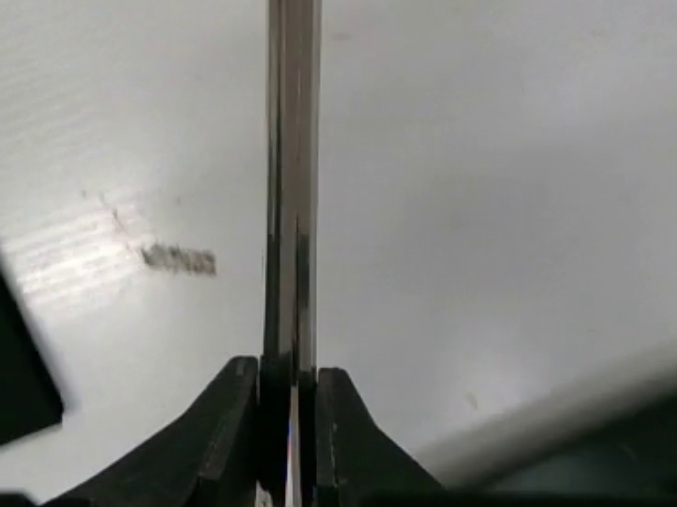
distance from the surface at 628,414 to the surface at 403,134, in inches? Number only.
7
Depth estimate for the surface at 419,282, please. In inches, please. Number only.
13
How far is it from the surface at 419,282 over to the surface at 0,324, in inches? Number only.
7
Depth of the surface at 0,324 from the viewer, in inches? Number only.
11
